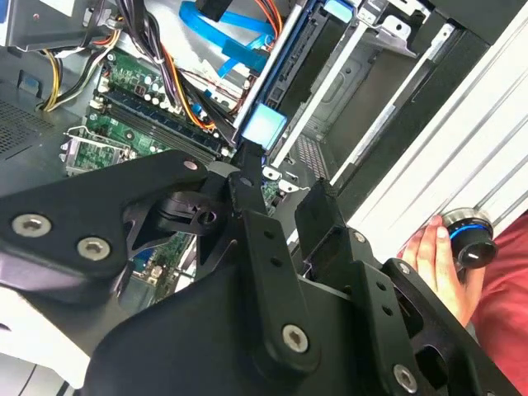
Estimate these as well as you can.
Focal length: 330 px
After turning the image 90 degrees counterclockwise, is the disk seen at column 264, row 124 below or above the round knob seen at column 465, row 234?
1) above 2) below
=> 2) below
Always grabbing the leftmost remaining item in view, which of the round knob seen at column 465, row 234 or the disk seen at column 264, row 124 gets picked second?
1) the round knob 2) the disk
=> 1) the round knob
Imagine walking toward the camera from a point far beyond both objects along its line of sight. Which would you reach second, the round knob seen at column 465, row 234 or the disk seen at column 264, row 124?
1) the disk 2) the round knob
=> 1) the disk
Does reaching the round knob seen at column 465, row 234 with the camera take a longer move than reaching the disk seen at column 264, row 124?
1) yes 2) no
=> 1) yes
